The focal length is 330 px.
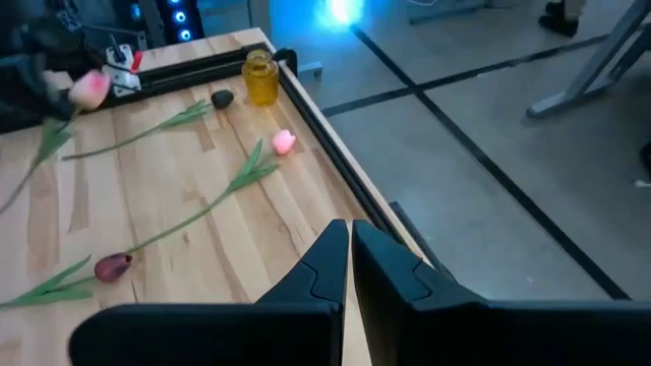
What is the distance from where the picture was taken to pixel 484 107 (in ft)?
6.629

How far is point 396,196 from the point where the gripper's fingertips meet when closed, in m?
1.514

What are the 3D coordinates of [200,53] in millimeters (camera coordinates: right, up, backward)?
(-298, 307, -800)

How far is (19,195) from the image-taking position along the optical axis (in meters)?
0.543

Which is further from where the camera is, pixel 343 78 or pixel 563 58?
pixel 563 58

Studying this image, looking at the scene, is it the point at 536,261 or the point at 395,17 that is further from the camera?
the point at 395,17

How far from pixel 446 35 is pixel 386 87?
880mm

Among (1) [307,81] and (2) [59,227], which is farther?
(1) [307,81]

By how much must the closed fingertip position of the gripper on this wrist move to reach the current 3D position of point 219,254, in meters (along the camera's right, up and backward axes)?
(-0.166, -0.093, -0.384)

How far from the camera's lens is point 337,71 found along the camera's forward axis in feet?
7.199

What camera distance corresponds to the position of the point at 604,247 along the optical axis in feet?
4.773

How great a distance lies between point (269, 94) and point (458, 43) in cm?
228.2

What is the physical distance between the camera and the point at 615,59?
2.270 meters

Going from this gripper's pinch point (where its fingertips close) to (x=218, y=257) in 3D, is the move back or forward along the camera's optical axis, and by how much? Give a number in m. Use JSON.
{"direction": "forward", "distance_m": 0.380}

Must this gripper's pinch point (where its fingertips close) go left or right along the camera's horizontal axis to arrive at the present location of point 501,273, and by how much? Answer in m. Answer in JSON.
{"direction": "right", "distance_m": 0.731}

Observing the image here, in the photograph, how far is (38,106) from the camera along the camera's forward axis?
365 mm

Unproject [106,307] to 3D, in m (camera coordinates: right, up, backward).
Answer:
(-0.292, -0.172, -0.439)

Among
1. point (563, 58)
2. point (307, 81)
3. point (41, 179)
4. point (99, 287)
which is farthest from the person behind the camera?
point (563, 58)

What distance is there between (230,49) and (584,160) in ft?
6.301

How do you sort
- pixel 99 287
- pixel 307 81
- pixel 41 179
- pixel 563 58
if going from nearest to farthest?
pixel 99 287
pixel 41 179
pixel 307 81
pixel 563 58

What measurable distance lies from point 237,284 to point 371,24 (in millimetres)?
2594

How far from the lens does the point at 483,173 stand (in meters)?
1.696

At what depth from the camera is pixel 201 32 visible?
2157mm

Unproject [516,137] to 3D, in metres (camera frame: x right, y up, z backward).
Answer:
(1.094, 0.238, -1.865)

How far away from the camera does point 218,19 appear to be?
8.059 ft

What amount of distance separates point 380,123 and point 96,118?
4.854ft

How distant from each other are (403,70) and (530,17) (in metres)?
1.477
